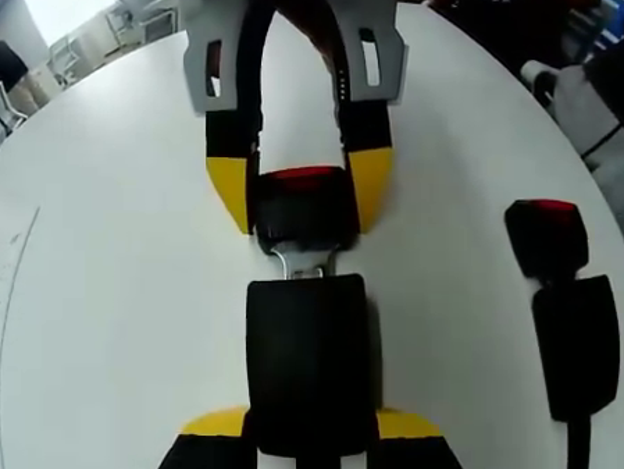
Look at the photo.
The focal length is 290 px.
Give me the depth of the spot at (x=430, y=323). Approximately 13.4 centimeters.
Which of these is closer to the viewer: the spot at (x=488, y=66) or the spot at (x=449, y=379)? The spot at (x=449, y=379).
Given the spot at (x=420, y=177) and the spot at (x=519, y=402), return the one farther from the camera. The spot at (x=420, y=177).
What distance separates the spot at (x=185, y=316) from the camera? Approximately 14.8 centimeters.
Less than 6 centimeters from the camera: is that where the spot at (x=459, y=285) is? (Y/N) N.
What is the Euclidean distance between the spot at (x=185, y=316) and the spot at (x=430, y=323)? Approximately 13.1 centimeters.
